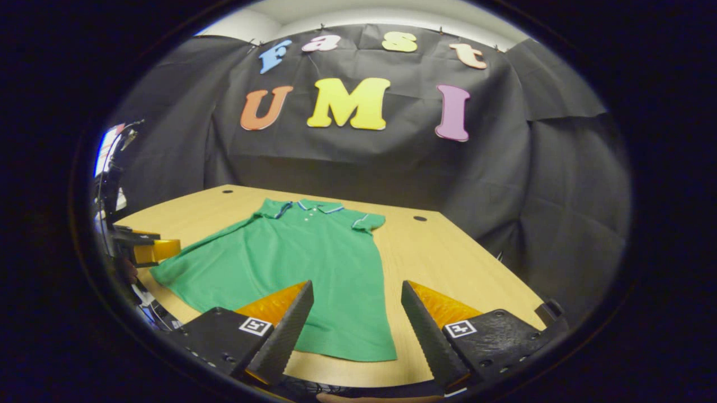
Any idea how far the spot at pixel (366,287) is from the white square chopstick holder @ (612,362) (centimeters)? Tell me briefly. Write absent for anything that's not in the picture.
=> absent
Do you have the shirt in sight? Return a boolean.
=> true
